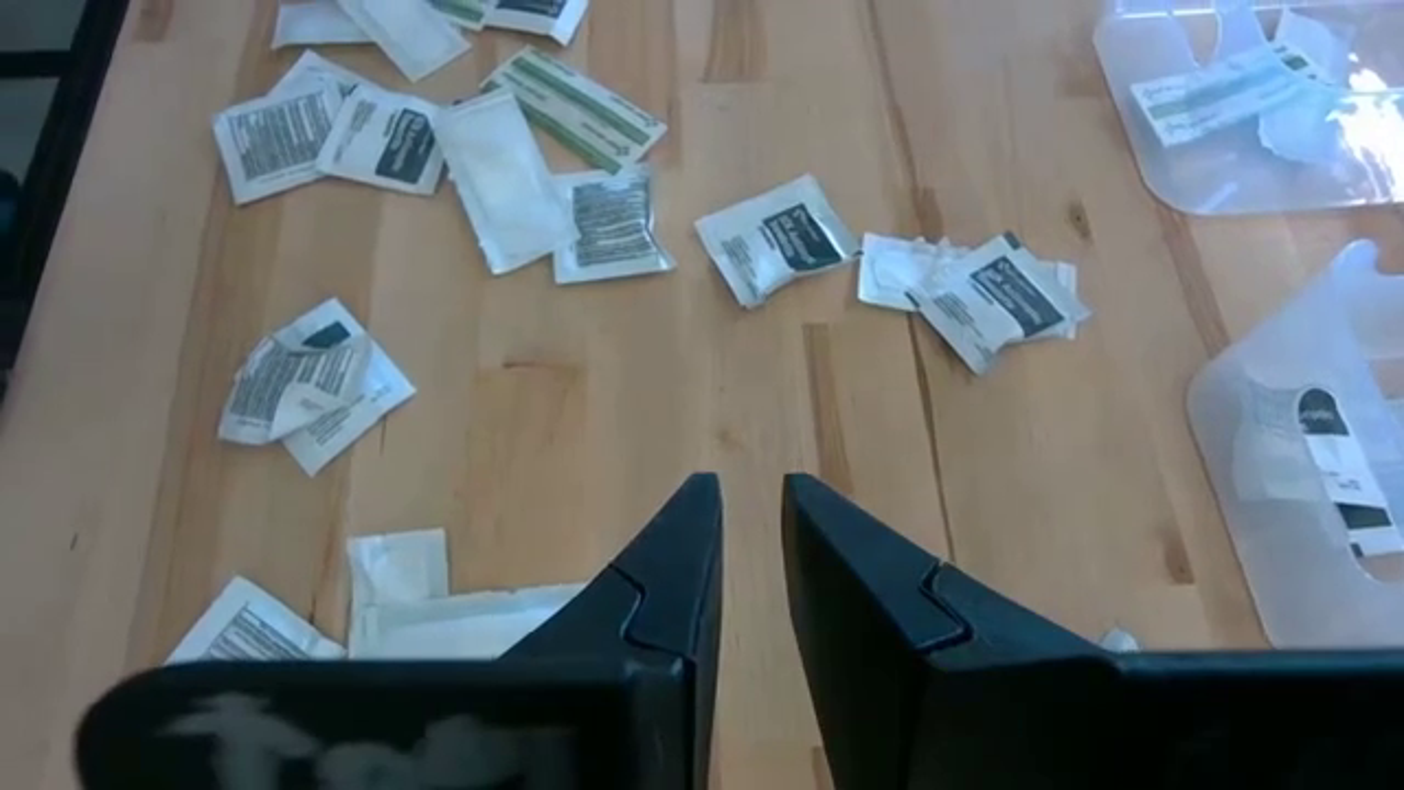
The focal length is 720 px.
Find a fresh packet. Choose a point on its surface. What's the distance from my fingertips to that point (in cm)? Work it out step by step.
Where the fingertips would meet: at (767, 513), depth: about 10.9 cm
Fresh packet: at (777, 240), depth: about 30.4 cm
Forward = object depth - fingertip depth = 30.4 - 10.9 = 19.5 cm
Right of the fingertips: about 2.3 cm
Down from the fingertips: about -8.3 cm
Straight-line distance = sqrt(forward^2 + right^2 + down^2) = sqrt(19.5^2 + 2.3^2 + (-8.3)^2) = 21.3 cm
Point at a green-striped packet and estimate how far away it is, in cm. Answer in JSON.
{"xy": [586, 117], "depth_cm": 32.8}
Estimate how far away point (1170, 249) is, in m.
0.307
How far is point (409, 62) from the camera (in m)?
0.338
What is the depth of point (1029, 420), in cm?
27.8
